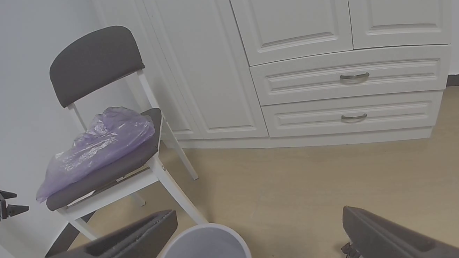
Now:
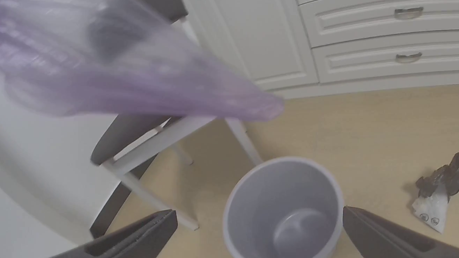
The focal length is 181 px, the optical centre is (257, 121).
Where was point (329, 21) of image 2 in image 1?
[277, 83]
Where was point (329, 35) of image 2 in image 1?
[277, 96]
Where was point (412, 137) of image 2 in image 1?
[350, 197]
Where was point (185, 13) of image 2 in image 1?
[141, 66]
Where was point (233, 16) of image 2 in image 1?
[190, 69]
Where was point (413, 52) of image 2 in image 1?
[359, 113]
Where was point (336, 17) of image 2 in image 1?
[284, 81]
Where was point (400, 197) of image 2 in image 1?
[331, 257]
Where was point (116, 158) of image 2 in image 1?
[69, 205]
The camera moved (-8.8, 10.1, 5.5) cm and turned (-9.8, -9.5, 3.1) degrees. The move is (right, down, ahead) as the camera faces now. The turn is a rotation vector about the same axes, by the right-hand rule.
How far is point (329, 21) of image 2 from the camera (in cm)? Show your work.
Match in image 1: (277, 83)
Lens distortion: too large to triangulate
Depth ≈ 60.5 cm
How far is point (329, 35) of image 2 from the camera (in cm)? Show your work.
Match in image 1: (277, 96)
Lens distortion: too large to triangulate
Depth ≈ 64.7 cm
